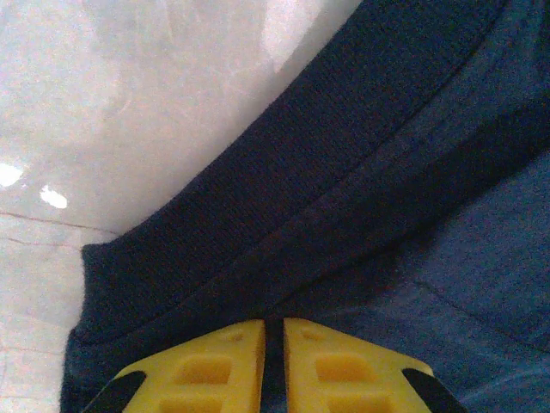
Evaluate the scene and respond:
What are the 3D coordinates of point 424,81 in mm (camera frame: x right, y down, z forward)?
(31, -25, 66)

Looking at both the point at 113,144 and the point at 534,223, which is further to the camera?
the point at 534,223

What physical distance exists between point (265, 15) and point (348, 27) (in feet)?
0.051

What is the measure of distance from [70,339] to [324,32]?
90 mm

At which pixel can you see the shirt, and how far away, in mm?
(387, 172), 75 mm

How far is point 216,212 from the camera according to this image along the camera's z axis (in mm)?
70

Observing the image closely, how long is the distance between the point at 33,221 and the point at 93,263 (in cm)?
1.4

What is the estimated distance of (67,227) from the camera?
2.78 inches

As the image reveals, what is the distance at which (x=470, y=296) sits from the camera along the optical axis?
99mm

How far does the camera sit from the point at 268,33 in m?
0.064

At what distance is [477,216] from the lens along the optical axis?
8.8 cm

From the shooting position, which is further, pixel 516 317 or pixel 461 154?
pixel 516 317

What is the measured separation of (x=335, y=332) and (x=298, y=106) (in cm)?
5.2

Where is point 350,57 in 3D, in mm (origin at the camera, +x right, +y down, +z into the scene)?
(15, -28, 63)

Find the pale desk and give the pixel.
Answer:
[103, 103]

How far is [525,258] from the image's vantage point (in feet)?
0.326

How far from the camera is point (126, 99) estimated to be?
63 millimetres

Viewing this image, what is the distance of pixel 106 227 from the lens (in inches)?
2.85

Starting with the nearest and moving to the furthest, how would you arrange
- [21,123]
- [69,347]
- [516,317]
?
[21,123] → [69,347] → [516,317]
